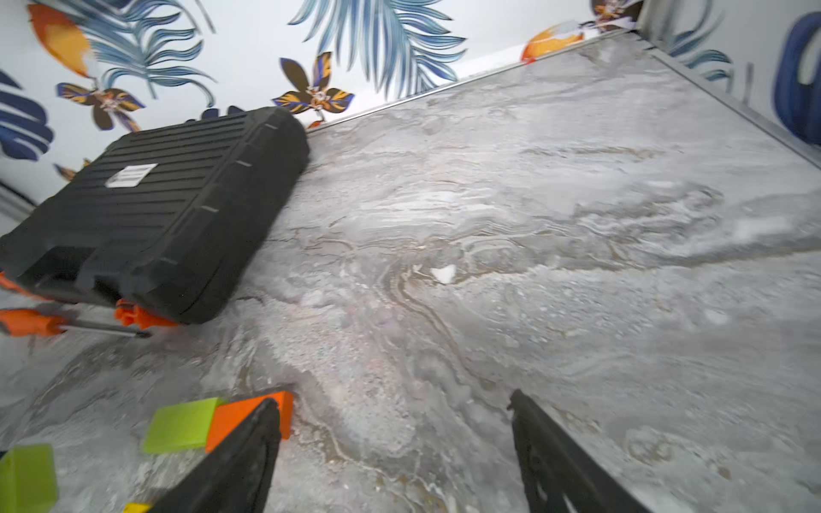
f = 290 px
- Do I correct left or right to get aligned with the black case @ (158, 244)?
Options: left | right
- left
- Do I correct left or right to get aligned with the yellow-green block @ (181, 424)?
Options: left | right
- left
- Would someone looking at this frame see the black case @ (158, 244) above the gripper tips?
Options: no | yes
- yes
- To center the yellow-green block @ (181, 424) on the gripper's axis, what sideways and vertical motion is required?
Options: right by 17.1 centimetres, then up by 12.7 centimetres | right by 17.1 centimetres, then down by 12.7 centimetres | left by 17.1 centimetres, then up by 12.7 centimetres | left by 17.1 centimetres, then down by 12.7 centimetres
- left by 17.1 centimetres, then down by 12.7 centimetres
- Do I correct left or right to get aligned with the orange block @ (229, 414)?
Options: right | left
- left
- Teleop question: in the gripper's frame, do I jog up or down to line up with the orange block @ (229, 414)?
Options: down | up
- down
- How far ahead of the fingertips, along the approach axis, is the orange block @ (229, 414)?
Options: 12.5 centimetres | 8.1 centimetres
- 8.1 centimetres
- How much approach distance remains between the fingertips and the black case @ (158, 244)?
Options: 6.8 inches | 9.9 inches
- 6.8 inches
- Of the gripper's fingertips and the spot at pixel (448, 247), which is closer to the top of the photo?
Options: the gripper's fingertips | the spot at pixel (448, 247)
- the spot at pixel (448, 247)
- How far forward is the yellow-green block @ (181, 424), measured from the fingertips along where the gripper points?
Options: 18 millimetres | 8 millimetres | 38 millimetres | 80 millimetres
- 80 millimetres
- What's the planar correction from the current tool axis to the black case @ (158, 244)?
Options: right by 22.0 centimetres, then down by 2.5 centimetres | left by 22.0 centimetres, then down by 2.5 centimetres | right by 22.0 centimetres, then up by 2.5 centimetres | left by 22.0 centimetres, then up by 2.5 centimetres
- left by 22.0 centimetres, then down by 2.5 centimetres
